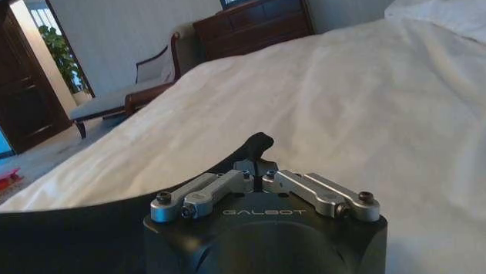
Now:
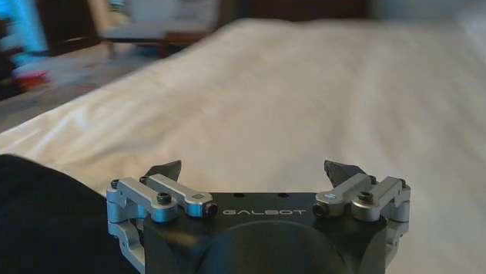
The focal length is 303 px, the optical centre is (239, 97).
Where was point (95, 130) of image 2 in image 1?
[65, 193]
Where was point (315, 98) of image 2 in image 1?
[266, 106]
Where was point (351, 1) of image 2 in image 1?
[294, 24]
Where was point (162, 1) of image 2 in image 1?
[121, 69]
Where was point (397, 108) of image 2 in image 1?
[335, 92]
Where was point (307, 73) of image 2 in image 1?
[257, 89]
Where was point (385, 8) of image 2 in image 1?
[327, 23]
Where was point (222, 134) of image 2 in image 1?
[186, 160]
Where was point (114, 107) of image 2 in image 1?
[82, 169]
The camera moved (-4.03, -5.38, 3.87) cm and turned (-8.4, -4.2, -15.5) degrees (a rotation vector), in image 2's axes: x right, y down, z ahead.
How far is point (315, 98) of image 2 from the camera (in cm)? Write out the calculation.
Match in image 1: (266, 106)
Lens distortion: small
Without the rotation = (266, 106) rotated by (8.4, 4.2, 15.5) degrees = (291, 72)
Disparity in y = 72 - 98 = -26 px
Pixels from centre = 72 - 97 = -25 px
Depth = (focal length * move down - pixels from centre * move ahead) / disparity = (303 * (-5.38) - (-25) * 3.87) / (-26) = (-1630.14 - (-96.75)) / (-26) = -1533.39 / (-26) = 59.0 cm
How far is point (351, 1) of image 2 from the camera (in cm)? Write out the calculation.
Match in image 1: (294, 24)
Lens distortion: small
Without the rotation = (294, 24) rotated by (8.4, 4.2, 15.5) degrees = (345, -4)
Disparity in x = 345 - 351 = -6 px, too small to triangulate
Depth by eye: about 262.6 cm
